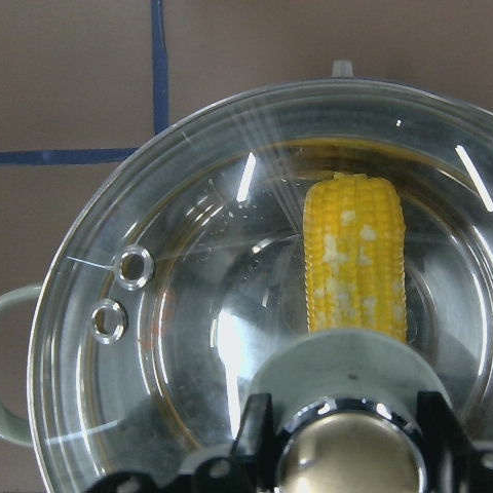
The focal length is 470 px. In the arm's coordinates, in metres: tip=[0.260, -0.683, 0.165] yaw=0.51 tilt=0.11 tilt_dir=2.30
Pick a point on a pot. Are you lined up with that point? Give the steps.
Pot: at (173, 292)
Spot straight below the gripper: (344, 421)
Offset right in the image ≈ -0.082 m
Offset up in the image ≈ 0.038 m
Image right, in the arm's axes = (cos(yaw), sin(yaw)) = (cos(0.51), sin(0.51)) = (0.873, 0.488)
Image up, in the arm's axes = (-sin(yaw), cos(yaw)) = (-0.488, 0.873)
Move = offset right × image right + offset up × image up = -0.082 × (0.873, 0.488) + 0.038 × (-0.488, 0.873) = (-0.090, -0.007) m
Target = tip + move = (0.260, -0.683) + (-0.090, -0.007) = (0.170, -0.690) m
Distance to move = √((-0.090)² + (-0.007)²) = 0.090 m
Lined up (within 0.02 m)? 0.090 ≥ 0.02, so no
